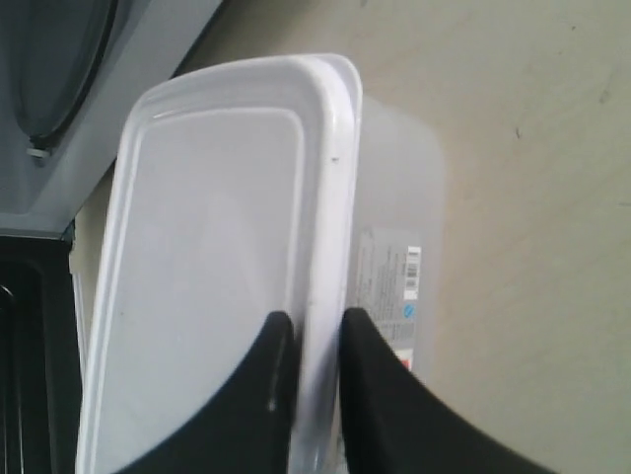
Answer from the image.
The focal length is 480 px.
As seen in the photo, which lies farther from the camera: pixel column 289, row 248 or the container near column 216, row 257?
The container near column 216, row 257.

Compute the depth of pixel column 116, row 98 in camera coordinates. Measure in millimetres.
293 mm.

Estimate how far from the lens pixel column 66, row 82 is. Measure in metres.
0.309 m.

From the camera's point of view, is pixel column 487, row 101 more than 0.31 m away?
Nope.

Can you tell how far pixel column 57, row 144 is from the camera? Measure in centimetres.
32.7 cm.

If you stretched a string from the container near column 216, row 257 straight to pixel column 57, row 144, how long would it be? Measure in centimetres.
24.2 cm.

